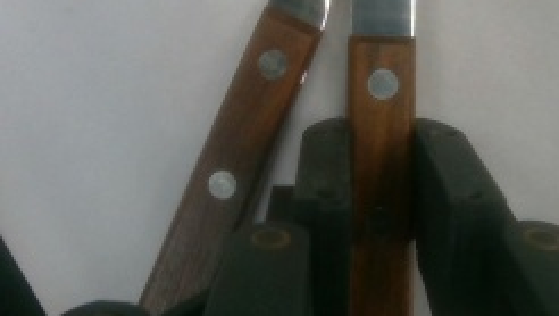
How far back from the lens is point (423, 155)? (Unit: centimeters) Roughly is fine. I'd say 8 centimetres.
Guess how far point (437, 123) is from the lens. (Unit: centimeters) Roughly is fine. About 9 centimetres from the camera.
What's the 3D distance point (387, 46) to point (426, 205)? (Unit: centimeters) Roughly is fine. 3 centimetres or so.
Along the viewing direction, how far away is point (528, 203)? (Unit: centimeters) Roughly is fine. Approximately 11 centimetres.
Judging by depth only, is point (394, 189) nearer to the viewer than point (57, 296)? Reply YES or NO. YES
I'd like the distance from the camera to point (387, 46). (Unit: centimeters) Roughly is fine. Somewhere near 8 centimetres.
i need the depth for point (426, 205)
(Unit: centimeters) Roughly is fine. Estimated at 8 centimetres.
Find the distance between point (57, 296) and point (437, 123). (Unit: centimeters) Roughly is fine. About 10 centimetres apart.
